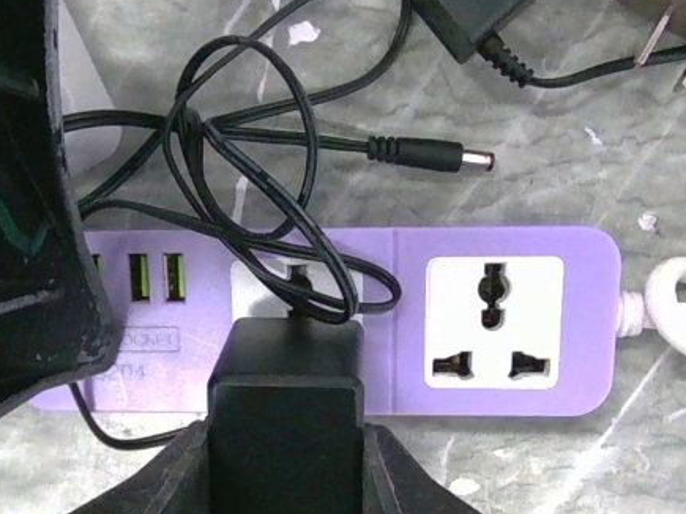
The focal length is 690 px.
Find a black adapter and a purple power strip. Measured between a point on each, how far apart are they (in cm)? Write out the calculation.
Black adapter: pixel (461, 18), depth: about 16.3 cm
Purple power strip: pixel (155, 380), depth: about 18.1 cm
Gap across the image: about 11.7 cm
Depth gap = 18.1 - 16.3 = 1.8 cm
Distance = sqrt(gap across the image^2 + depth gap^2) = sqrt(11.7^2 + 1.8^2) = 11.8 cm
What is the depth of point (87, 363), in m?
0.157
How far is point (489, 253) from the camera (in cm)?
16.9
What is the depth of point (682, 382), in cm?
20.2
